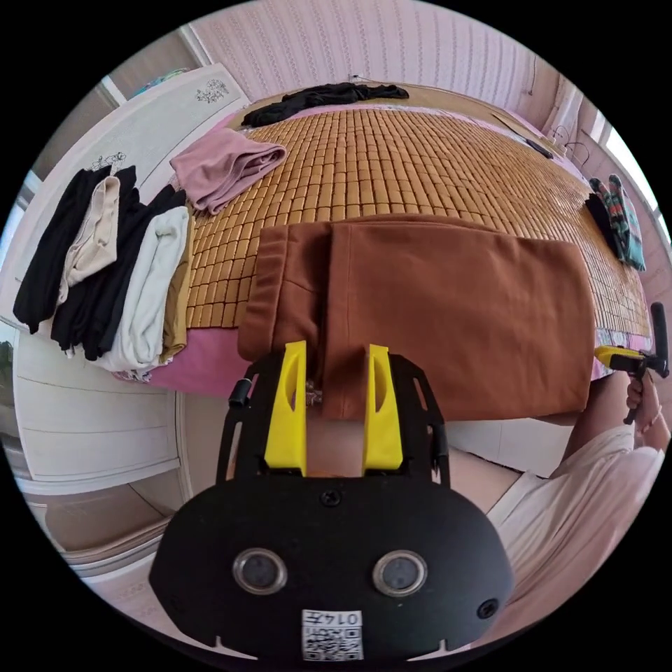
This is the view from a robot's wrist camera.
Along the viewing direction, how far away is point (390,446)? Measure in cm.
Point (390,446) sits about 6.5 cm away.

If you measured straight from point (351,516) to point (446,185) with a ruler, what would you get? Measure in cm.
I'd say 40.2 cm.

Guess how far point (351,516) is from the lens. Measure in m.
Maybe 0.041 m.

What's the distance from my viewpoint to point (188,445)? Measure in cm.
Somewhere near 70.3 cm.

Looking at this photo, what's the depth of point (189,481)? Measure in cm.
Looks like 67.2 cm.

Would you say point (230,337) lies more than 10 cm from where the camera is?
yep

